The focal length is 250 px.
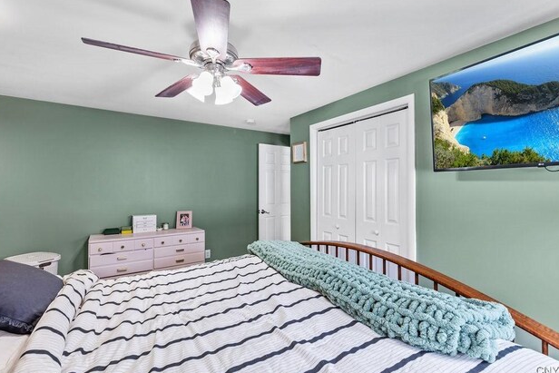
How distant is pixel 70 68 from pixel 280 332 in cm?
252

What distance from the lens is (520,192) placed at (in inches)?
62.3

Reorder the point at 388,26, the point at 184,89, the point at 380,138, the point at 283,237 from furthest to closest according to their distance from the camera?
the point at 283,237 > the point at 380,138 > the point at 184,89 > the point at 388,26

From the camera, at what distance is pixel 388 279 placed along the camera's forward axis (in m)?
1.19

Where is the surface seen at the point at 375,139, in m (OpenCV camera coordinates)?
(0.94, -0.46, 2.48)

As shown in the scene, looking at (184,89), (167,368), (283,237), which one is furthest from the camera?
(283,237)

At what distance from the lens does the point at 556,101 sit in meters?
1.32

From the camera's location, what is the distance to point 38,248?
9.24 feet

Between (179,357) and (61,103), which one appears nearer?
(179,357)

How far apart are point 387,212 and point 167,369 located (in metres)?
2.09

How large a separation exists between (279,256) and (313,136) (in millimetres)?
1888

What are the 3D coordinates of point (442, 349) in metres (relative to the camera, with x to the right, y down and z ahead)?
(0.52, 0.52, 0.81)

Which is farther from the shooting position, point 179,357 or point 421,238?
point 421,238

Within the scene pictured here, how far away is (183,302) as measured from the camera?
4.20ft

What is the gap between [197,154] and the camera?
12.4 feet

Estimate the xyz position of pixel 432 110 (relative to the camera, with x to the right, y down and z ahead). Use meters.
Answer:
(1.14, -0.57, 1.88)

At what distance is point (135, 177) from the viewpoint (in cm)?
333

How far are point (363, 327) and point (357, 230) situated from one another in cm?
170

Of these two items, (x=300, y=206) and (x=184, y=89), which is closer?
(x=184, y=89)

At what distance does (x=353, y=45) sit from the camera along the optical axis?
176 cm

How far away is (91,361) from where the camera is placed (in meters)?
0.83

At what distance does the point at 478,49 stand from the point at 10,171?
4.42 metres

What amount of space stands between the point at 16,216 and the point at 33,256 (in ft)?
1.78
